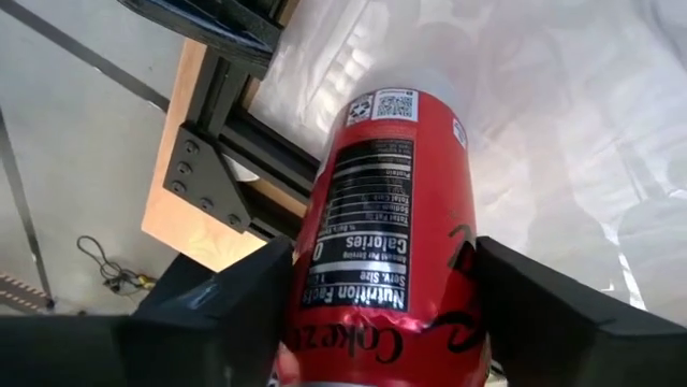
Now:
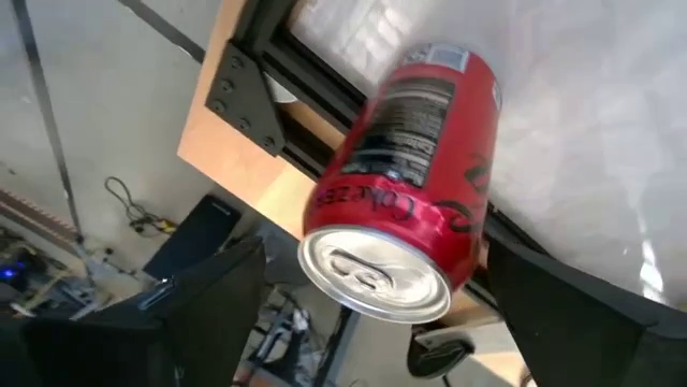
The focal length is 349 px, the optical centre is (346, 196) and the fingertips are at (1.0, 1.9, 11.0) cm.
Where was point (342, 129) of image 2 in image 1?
[305, 201]
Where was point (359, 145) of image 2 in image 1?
[317, 256]
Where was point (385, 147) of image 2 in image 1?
[349, 258]
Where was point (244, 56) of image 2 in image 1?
[198, 140]
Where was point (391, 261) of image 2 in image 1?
out of view
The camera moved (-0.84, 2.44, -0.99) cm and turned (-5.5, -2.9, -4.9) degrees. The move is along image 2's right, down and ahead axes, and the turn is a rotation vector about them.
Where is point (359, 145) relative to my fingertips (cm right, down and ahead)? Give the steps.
Same point in image 1: (317, 256)
Lens distortion: small
Corrected for the turn = (317, 256) rotated by (5.5, 2.9, 4.9) degrees = (331, 220)
Parallax in y = 220 - 145 = 75 px
Pixels from centre = 220 - 196 = 24 px
Depth = (focal length * move down - pixels from centre * move ahead) / parallax = (349 * 2.44 - 24 * (-0.99)) / 75 = (851.56 - (-23.76)) / 75 = 875.32 / 75 = 11.7 cm
Right of the camera = (x - centre x) * depth / focal length = (359 - 346) * 11.7 / 349 = 0.4 cm
Down from the camera = (y - centre y) * depth / focal length = (145 - 196) * 11.7 / 349 = -1.7 cm
Offset = (right, down, depth) - fingertips = (0.4, -1.7, 11.7) - (1.0, 1.9, 11.0) = (-0.6, -3.6, 0.7) cm
Would the fingertips close on that exact spot? no
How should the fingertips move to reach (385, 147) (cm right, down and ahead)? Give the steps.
Same point in image 1: (349, 258)
Lens distortion: small
Corrected for the turn = (349, 258) rotated by (5.5, 2.9, 4.9) degrees = (363, 225)
Parallax in y = 225 - 147 = 78 px
Pixels from centre = 225 - 196 = 29 px
Depth = (focal length * move down - pixels from centre * move ahead) / parallax = (349 * 2.44 - 29 * (-0.99)) / 78 = (851.56 - (-28.71)) / 78 = 880.27 / 78 = 11.3 cm
Right of the camera = (x - centre x) * depth / focal length = (385 - 346) * 11.3 / 349 = 1.3 cm
Down from the camera = (y - centre y) * depth / focal length = (147 - 196) * 11.3 / 349 = -1.6 cm
Offset = (right, down, depth) - fingertips = (1.3, -1.6, 11.3) - (1.0, 1.9, 11.0) = (0.3, -3.5, 0.3) cm
Would the fingertips close on that exact spot? no
